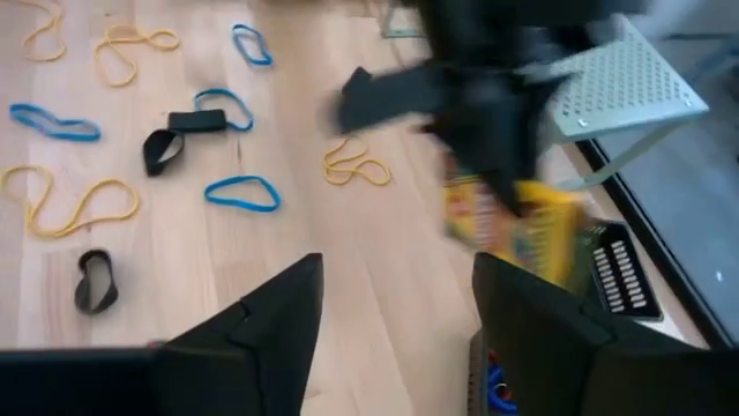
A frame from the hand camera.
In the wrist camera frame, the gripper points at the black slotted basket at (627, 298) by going down.
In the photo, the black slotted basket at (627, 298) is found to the right of the gripper.
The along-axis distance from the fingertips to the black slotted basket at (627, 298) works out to 0.254 metres.
